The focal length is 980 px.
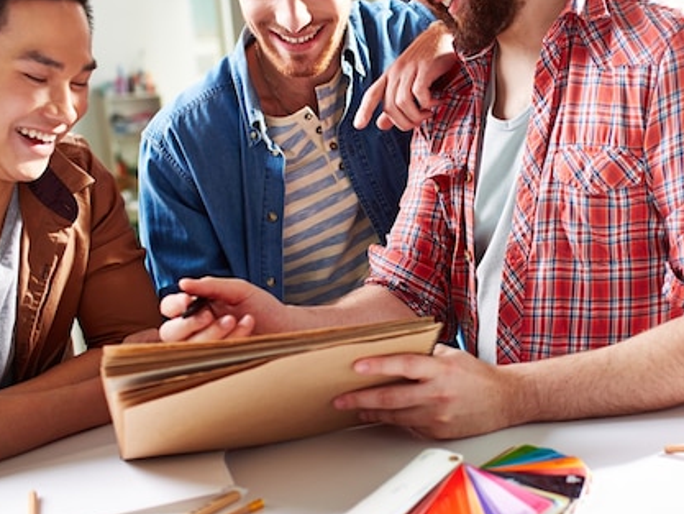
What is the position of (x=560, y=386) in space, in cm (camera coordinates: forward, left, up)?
(116, -26, -15)

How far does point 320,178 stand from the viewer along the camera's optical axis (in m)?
1.90

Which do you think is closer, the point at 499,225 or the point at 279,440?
the point at 279,440

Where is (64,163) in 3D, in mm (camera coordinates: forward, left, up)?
(1571, 433, 147)

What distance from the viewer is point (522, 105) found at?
1538 mm

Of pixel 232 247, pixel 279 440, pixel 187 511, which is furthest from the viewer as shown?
pixel 232 247

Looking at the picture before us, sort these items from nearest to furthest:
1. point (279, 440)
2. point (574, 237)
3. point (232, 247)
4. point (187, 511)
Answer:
point (187, 511) < point (279, 440) < point (574, 237) < point (232, 247)

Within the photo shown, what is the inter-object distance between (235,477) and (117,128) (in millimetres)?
5813

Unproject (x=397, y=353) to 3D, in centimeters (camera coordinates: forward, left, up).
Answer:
(112, -6, -11)

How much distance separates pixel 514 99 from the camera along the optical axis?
1.56 metres

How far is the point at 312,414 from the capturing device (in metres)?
1.14

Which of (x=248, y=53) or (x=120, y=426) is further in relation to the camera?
(x=248, y=53)

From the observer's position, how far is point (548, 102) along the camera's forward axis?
4.72 ft

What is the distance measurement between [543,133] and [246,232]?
2.22 feet

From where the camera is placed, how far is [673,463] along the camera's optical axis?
98cm

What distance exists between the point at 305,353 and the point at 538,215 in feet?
1.78

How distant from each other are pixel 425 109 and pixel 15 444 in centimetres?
82

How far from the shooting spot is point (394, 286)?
1606 millimetres

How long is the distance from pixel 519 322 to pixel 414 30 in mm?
810

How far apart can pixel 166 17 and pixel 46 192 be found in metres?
5.78

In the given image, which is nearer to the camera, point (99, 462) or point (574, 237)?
point (99, 462)

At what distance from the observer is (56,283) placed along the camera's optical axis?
1.53 meters

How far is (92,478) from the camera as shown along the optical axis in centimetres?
113
